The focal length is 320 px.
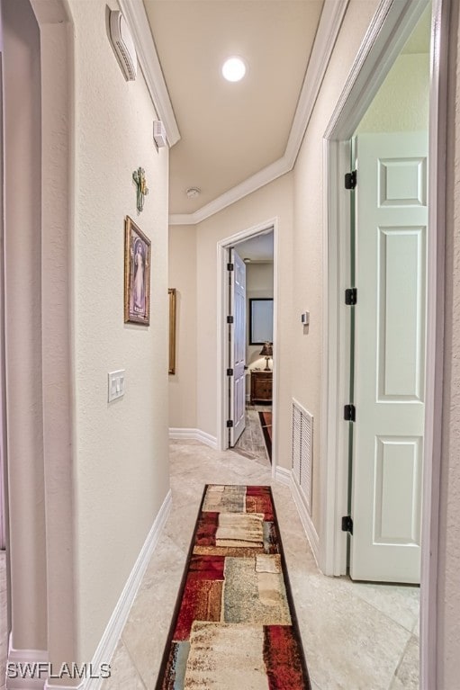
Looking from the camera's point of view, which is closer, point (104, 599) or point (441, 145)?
point (441, 145)

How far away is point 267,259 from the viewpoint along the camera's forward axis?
19.2 ft

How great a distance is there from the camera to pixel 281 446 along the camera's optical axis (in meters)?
2.83

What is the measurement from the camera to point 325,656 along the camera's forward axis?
4.02 ft

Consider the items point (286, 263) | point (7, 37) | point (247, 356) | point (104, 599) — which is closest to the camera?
point (7, 37)

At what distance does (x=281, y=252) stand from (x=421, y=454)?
1923mm

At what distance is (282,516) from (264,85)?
282 cm

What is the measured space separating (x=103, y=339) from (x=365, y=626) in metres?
1.63

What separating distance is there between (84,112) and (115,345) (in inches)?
32.5

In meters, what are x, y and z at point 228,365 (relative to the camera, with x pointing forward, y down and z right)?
(3.62, 0.24, -0.02)

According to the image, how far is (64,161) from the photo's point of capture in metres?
0.97

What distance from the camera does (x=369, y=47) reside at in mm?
1141

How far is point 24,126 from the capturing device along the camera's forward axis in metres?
1.00

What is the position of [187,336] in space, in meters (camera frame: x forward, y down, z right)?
(3.97, -0.11, -0.53)

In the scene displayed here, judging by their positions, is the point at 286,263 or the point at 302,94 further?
the point at 286,263

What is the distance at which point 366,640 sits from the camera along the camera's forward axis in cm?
129

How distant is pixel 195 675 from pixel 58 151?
1.84m

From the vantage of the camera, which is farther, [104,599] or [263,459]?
[263,459]

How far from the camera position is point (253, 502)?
243 cm

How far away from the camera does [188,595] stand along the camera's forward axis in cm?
151

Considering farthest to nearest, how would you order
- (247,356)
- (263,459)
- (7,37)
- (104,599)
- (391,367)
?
(247,356)
(263,459)
(391,367)
(104,599)
(7,37)

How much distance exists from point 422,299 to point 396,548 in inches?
49.0

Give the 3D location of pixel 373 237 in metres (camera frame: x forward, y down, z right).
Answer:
(1.54, -0.52, 0.69)
